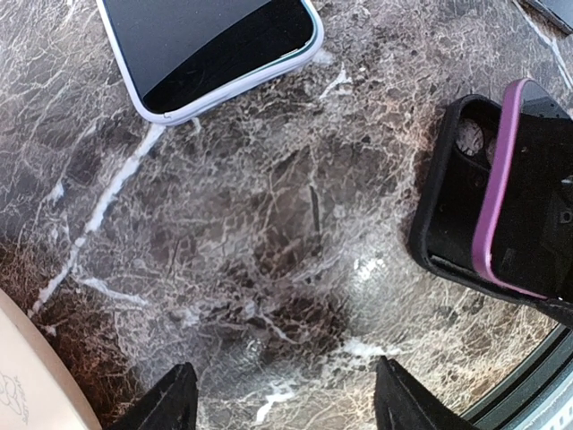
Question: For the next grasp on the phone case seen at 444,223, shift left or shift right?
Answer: Right

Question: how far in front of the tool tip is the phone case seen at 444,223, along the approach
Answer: 3.8cm

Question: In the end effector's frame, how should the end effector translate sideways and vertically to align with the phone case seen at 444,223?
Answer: Right 6.3cm, up 3.9cm

